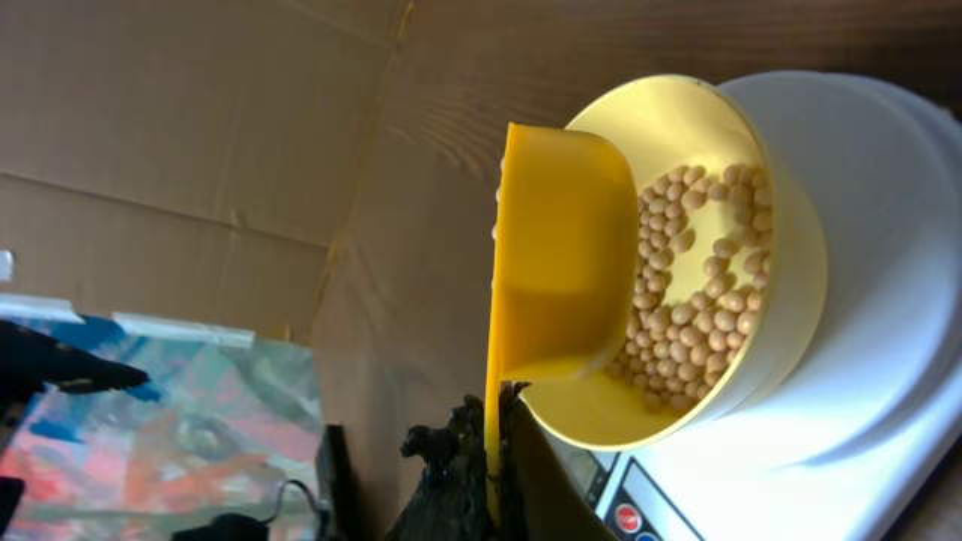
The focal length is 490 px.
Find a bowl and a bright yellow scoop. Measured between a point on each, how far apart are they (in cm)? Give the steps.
Bowl: at (672, 125), depth ~ 16.6 cm
Bright yellow scoop: at (565, 247), depth ~ 9.7 cm
Gap in the image plane ~ 6.6 cm
Depth gap = 16.6 - 9.7 = 6.9 cm
Distance = sqrt(gap in the image plane**2 + depth gap**2) = sqrt(6.6**2 + 6.9**2) = 9.5 cm
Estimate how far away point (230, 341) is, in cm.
93.1
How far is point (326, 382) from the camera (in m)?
0.78
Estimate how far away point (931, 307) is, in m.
0.12
